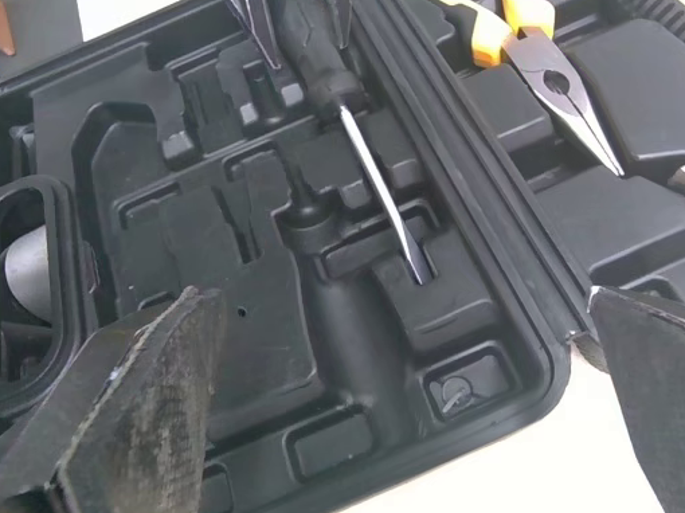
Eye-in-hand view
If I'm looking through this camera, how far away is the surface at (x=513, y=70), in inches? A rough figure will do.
Approximately 7 in.
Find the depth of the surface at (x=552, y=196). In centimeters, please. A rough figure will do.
Estimated at 16 cm.
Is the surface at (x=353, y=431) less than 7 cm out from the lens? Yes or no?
no
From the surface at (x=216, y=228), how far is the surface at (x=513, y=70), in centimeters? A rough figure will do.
12 cm
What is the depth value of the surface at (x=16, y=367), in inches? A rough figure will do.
The depth is 7 in.
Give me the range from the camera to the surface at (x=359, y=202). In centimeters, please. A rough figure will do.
18 cm or so.
